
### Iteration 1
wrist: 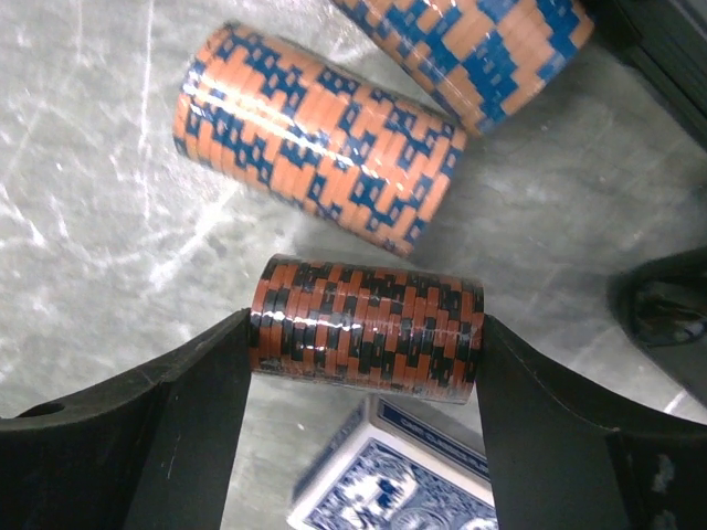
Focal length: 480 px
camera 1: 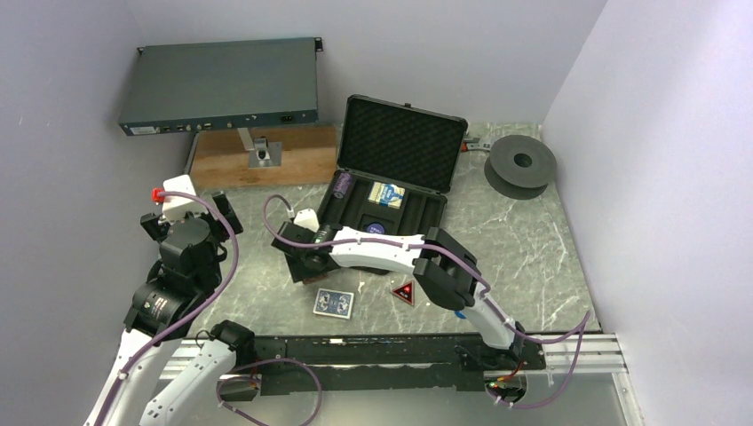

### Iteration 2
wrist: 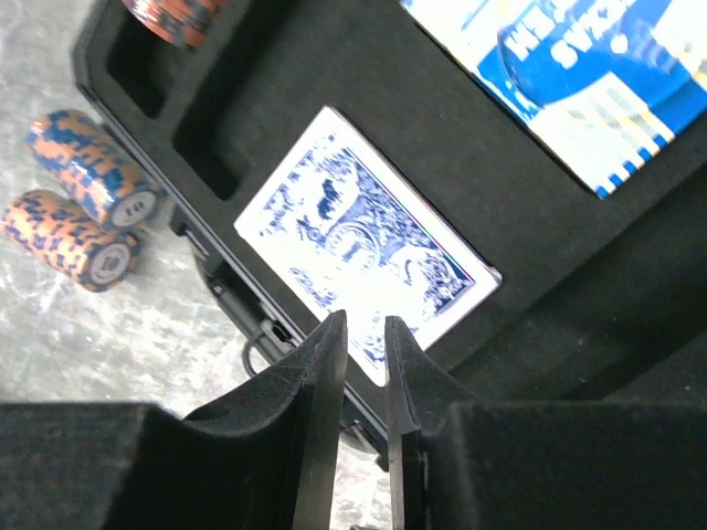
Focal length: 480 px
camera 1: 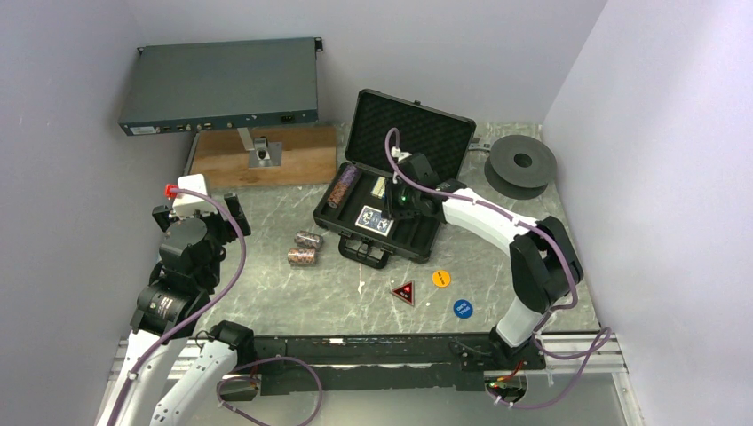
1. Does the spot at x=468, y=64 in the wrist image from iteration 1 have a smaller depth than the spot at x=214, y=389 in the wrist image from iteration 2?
yes
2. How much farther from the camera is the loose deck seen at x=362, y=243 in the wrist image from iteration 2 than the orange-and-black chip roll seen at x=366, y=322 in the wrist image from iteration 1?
4.9 centimetres
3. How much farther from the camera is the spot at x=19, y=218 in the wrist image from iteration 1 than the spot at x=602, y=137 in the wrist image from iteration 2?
4.7 centimetres
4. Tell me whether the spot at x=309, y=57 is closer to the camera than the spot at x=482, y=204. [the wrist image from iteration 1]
yes
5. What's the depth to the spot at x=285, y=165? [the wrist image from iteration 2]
18.8 centimetres
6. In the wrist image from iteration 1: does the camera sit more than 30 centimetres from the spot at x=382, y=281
no
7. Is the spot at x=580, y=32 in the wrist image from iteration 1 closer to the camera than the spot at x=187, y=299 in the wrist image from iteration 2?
yes
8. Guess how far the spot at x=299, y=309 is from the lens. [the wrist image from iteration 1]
13.4 centimetres
